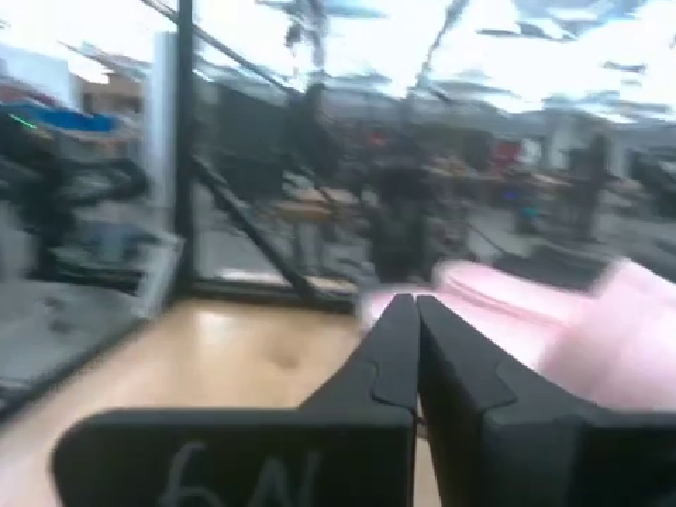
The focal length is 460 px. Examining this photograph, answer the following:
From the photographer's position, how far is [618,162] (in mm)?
3071

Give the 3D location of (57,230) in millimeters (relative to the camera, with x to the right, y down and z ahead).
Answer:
(-488, -41, 835)

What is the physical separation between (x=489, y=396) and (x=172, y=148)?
77.1cm

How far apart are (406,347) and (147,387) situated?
19.74 inches

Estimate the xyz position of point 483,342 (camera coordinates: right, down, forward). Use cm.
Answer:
(2.6, 1.6, 8.0)

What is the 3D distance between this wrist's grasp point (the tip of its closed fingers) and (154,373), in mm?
504

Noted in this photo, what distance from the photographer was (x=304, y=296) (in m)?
0.789

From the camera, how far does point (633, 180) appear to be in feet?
10.146

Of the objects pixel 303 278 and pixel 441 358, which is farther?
pixel 303 278

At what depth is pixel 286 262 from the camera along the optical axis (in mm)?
782

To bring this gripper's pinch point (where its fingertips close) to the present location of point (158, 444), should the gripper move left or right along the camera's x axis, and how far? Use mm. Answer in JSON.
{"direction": "left", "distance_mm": 32}

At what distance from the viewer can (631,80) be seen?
2946mm

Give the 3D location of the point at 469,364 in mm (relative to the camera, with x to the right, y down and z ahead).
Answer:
(21, 18, 73)

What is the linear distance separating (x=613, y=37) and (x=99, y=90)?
3525 mm

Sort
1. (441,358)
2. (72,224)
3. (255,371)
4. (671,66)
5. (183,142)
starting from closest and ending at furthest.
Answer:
(441,358) → (255,371) → (183,142) → (72,224) → (671,66)

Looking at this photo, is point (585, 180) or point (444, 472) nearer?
point (444, 472)

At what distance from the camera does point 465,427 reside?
0.068 meters

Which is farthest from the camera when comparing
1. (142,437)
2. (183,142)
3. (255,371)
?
(183,142)

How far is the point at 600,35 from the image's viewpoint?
287.3 cm

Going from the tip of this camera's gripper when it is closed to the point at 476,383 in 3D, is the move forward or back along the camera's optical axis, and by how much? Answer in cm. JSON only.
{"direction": "back", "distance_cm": 4.1}

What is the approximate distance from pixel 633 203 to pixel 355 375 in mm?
3732

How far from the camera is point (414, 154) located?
630 millimetres

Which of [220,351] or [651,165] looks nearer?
[220,351]

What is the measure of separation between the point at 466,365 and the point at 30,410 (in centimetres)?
51.6

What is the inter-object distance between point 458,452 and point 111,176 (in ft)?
3.303

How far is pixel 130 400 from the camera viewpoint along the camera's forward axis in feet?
1.595

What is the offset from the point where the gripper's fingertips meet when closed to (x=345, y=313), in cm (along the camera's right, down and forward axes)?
(-0.4, 8.2, 66.8)
